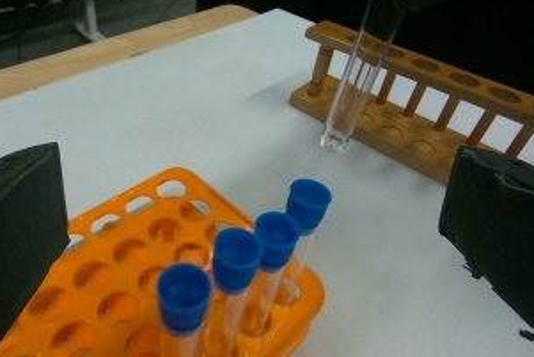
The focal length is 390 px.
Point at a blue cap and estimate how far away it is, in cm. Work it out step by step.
Location: (238, 251)
Opposite edges: (237, 228), (237, 292)
Size in pixels = 292 - 228 = 64 px
Actual size ≈ 2.1 cm
Distance from the camera = focal length × actual size / size in pixels = 390 × 2.1 / 64 = 12.8 cm
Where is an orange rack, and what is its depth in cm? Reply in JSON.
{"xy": [89, 317], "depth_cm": 17.5}
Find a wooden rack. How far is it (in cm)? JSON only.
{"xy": [416, 139], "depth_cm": 35.6}
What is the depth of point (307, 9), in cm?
116.6
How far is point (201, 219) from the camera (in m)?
0.231
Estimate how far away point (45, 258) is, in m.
0.079
